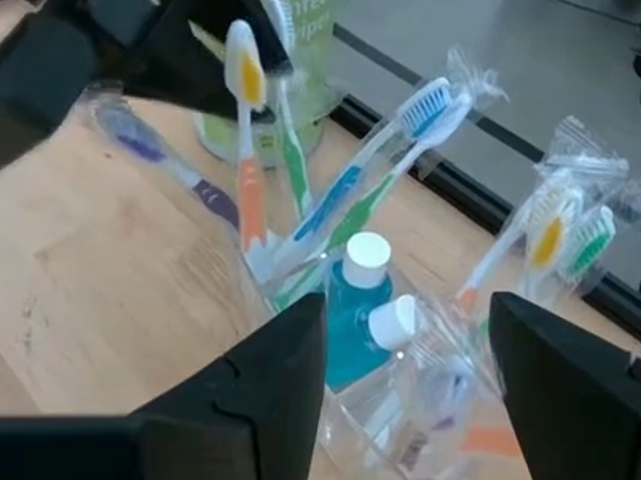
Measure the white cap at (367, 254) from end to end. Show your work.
Real size ~ 2.8 cm
Opposite edges: (360, 288), (372, 233)
Size in the image = sqrt((372 - 360)**2 + (288 - 233)**2) = 56 px
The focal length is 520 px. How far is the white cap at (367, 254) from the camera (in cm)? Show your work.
Depth = focal length * real size / size in the image = 520 * 2.8 / 56 = 26.0 cm
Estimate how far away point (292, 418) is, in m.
0.075
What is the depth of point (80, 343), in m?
0.308
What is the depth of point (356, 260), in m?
0.255
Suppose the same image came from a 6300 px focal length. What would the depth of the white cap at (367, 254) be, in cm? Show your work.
Depth = focal length * real size / size in the image = 6300 * 2.8 / 56 = 315.0 cm
